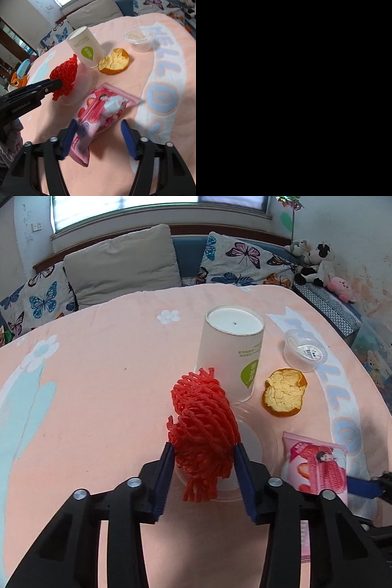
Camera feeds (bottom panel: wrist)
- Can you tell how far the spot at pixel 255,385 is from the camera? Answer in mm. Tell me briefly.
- The spot at pixel 255,385 is at a depth of 208mm.
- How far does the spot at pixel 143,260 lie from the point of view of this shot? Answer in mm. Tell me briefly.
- The camera is separated from the spot at pixel 143,260 by 721mm.
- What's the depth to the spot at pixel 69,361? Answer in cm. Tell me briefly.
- Along the camera's viewing axis, the spot at pixel 69,361 is 23.3cm out.
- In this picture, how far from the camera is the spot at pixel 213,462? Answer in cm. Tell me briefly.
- From the lens, the spot at pixel 213,462 is about 11.9cm away.
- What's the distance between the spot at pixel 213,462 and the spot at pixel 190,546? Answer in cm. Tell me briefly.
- The straight-line distance between the spot at pixel 213,462 and the spot at pixel 190,546 is 7.9cm.
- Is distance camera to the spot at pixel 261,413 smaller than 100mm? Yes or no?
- no
